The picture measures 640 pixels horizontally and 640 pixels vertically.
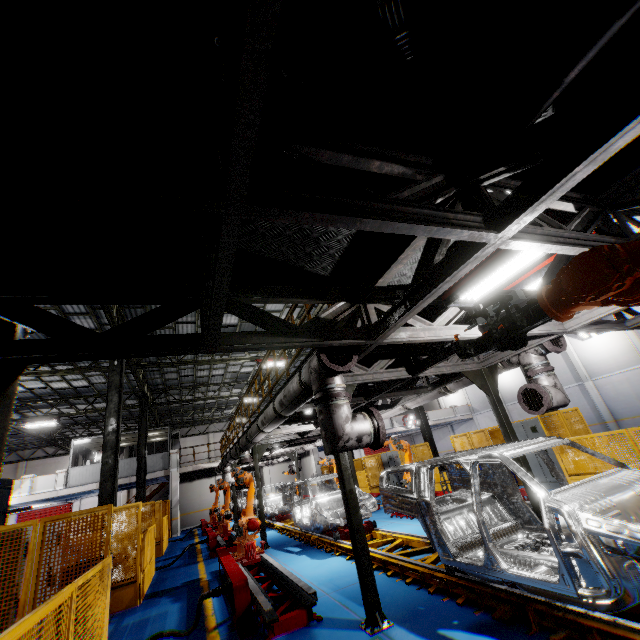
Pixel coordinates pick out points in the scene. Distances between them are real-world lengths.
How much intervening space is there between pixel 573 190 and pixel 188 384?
23.2 meters

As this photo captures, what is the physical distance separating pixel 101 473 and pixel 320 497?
690cm

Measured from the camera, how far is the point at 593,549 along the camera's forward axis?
9.75 ft

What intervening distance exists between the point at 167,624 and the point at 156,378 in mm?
15807

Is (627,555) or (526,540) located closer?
(627,555)

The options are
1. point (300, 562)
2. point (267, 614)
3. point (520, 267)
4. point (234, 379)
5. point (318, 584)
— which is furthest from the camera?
point (234, 379)

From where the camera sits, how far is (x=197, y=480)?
86.0ft

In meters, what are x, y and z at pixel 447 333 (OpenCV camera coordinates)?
(1.87, 0.20, 4.70)

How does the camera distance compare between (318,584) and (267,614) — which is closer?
(267,614)

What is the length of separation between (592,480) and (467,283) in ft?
8.90

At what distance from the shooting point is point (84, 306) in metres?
11.9

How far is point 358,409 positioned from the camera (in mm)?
10234

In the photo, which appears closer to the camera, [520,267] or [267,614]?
[520,267]

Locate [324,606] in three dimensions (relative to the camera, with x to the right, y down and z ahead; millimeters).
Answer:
(76, 4851, 5418)

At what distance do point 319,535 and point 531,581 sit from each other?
7871 mm

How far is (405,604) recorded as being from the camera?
4859 mm

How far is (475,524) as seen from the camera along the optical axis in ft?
17.4

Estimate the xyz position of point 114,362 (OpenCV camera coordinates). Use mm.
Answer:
(-7420, 1535, 11555)

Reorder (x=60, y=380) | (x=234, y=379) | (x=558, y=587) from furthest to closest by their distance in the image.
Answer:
(x=234, y=379) > (x=60, y=380) > (x=558, y=587)

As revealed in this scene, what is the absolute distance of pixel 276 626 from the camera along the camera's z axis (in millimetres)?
4703

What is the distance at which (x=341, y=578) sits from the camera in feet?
21.6

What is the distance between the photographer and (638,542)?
8.72 feet

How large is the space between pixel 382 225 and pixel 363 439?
326 centimetres
